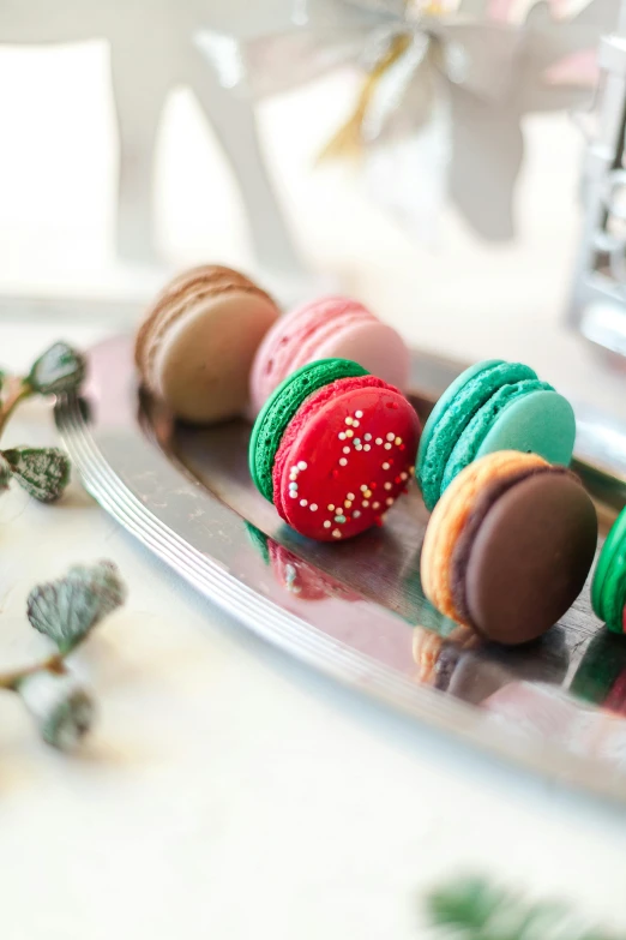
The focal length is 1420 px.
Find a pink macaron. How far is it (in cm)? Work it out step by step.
Position in the image: (327, 343)
Opposite edges: (256, 355), (399, 336)
Apparent size = √((399 − 256)² + (355 − 336)²) = 144 px
Physical size ≈ 4.2 cm
Distance = focal length × physical size ÷ apparent size = 1420 × 4.2 ÷ 144 = 41.4 cm
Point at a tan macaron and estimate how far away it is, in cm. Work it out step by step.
Position in the image: (204, 342)
Opposite edges: (178, 415), (229, 268)
Apparent size = √((229 − 178)² + (415 − 268)²) = 156 px
Physical size ≈ 4.7 cm
Distance = focal length × physical size ÷ apparent size = 1420 × 4.7 ÷ 156 = 42.8 cm
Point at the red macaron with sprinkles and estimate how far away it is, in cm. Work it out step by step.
Position in the image: (333, 448)
Opposite edges: (310, 537), (355, 364)
Apparent size = √((355 − 310)² + (537 − 364)²) = 179 px
Physical size ≈ 4.7 cm
Distance = focal length × physical size ÷ apparent size = 1420 × 4.7 ÷ 179 = 37.3 cm
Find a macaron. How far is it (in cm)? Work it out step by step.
Position in the image: (510, 546)
Opposite edges: (474, 628), (546, 462)
Apparent size = √((546 − 474)² + (628 − 462)²) = 181 px
Physical size ≈ 4.2 cm
Distance = focal length × physical size ÷ apparent size = 1420 × 4.2 ÷ 181 = 33.0 cm
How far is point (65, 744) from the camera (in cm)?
31.4
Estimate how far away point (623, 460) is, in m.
0.403
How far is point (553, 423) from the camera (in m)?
0.367
